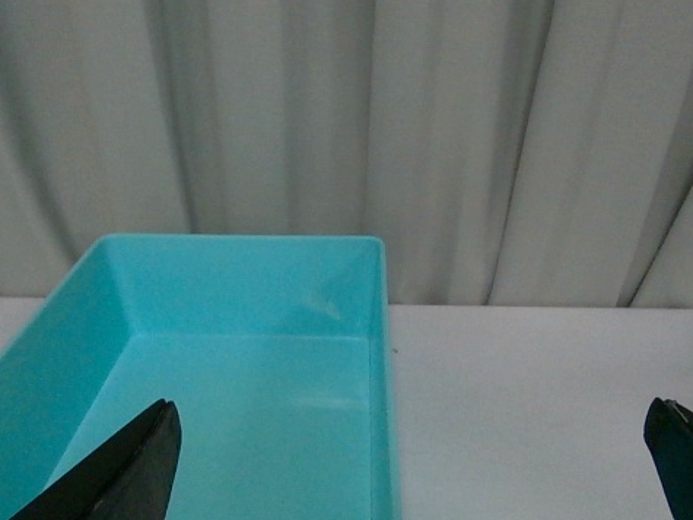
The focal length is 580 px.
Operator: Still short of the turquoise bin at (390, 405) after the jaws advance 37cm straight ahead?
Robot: No.
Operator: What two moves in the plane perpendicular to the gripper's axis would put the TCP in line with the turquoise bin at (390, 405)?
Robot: 1.2cm to the right / 14.7cm down.
